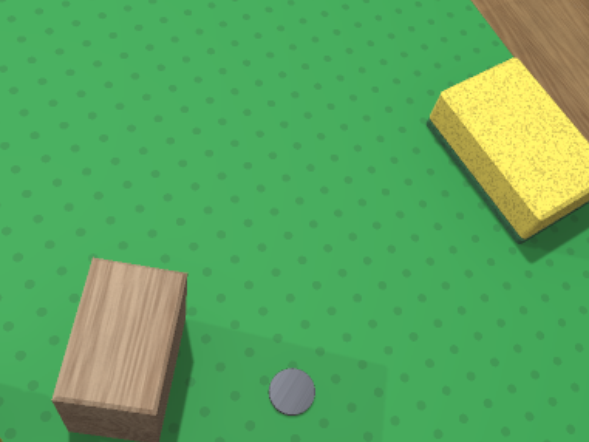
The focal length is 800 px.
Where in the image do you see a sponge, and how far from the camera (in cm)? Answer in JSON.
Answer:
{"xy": [518, 149], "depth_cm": 40.1}

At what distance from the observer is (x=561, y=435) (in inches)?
14.64

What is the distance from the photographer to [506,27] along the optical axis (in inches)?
55.59

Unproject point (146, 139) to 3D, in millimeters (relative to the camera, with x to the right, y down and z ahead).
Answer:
(-75, -41, 412)

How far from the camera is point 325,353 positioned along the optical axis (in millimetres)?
375

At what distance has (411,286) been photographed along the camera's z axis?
1.297ft

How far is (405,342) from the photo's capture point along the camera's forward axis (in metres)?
0.382

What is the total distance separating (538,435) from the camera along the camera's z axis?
0.370 metres

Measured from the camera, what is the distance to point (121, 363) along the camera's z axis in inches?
12.01

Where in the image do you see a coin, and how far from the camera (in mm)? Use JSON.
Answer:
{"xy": [291, 391], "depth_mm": 363}

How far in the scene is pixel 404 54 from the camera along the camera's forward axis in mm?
459

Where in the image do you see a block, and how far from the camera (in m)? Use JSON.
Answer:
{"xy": [122, 351], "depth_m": 0.307}
